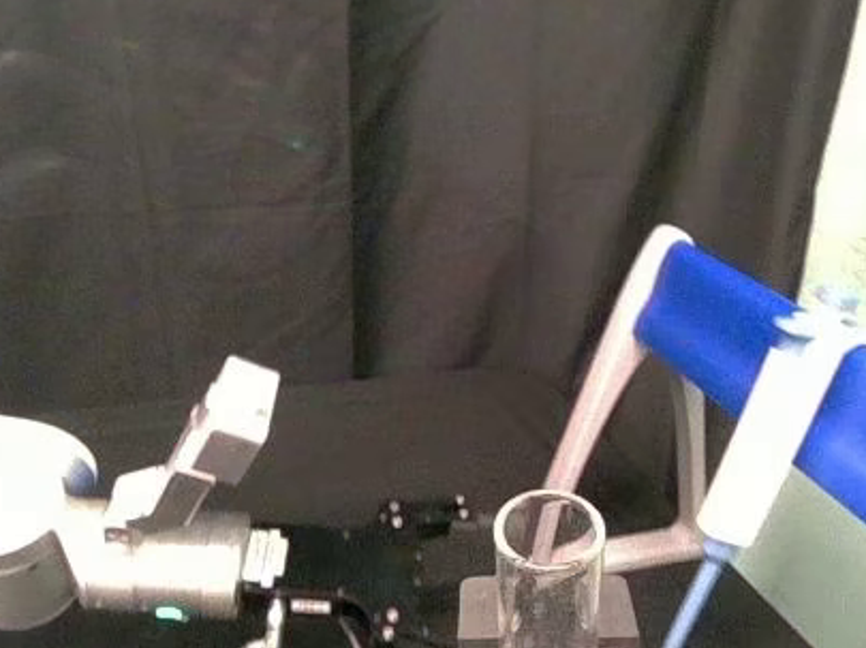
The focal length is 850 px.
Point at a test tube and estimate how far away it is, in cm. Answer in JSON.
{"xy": [550, 531], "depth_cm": 16.5}
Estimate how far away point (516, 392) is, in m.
0.898
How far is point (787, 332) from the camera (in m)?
0.394
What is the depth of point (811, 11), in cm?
80.0
